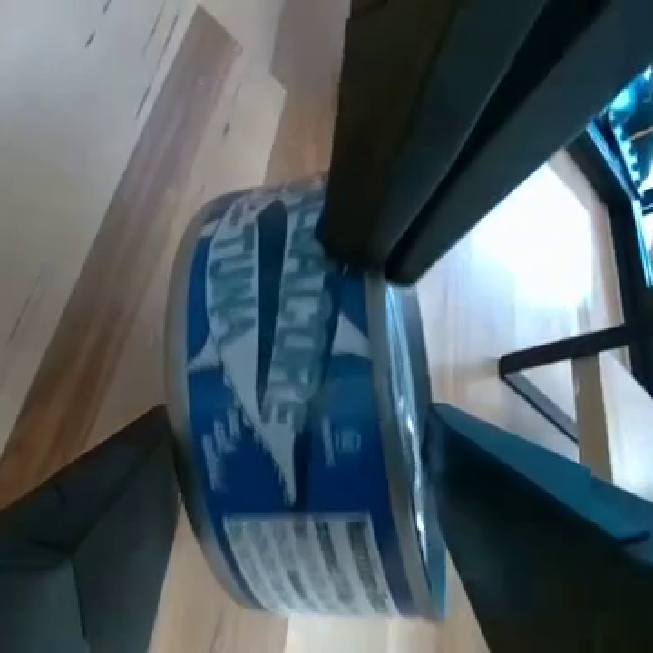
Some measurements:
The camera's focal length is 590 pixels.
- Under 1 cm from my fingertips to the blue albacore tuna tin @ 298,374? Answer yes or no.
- No.
